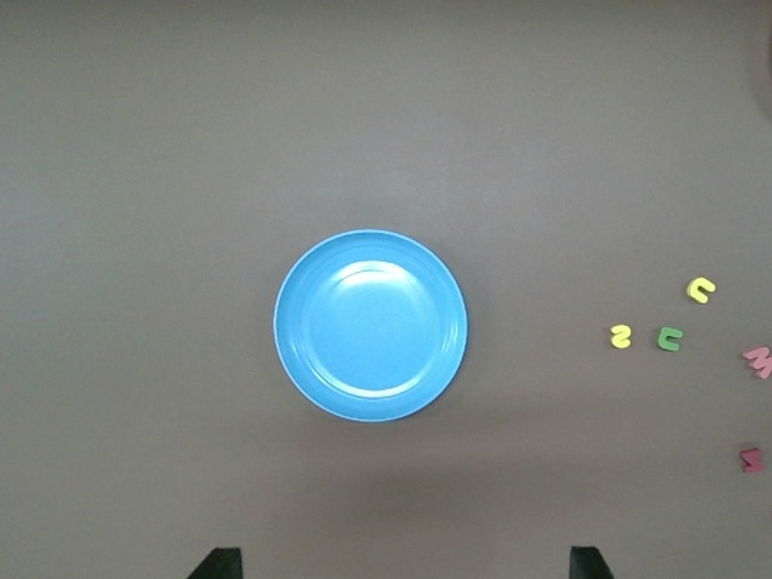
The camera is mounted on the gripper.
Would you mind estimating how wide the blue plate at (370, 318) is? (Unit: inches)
About 7.7in.
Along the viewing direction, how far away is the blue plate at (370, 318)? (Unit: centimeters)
About 58.3cm.
